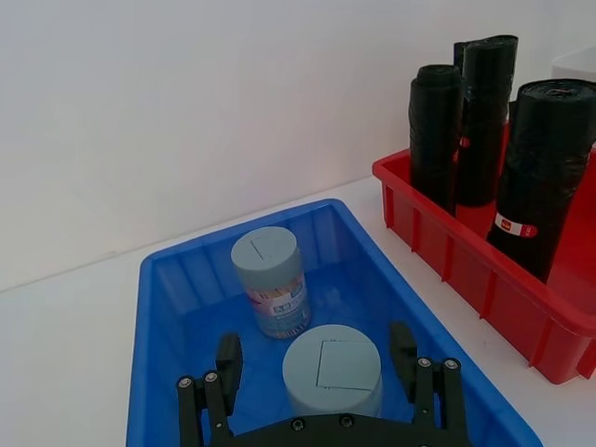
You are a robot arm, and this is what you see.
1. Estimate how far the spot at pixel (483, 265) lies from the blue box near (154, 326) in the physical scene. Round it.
The direct distance between the blue box near (154, 326) and the spot at pixel (483, 265) works out to 23 cm.
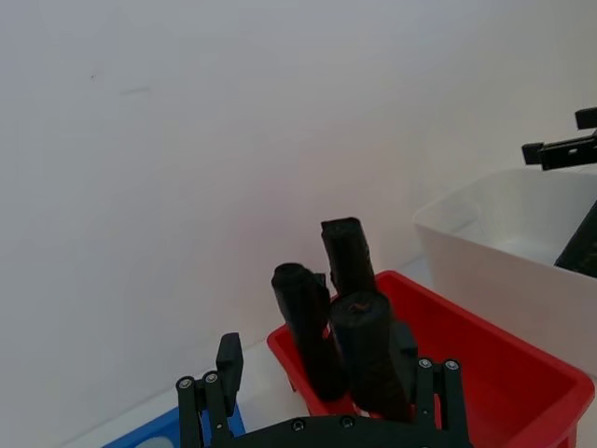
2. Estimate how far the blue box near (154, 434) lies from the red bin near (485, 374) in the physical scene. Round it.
The direct distance between the red bin near (485, 374) and the blue box near (154, 434) works out to 32 cm.
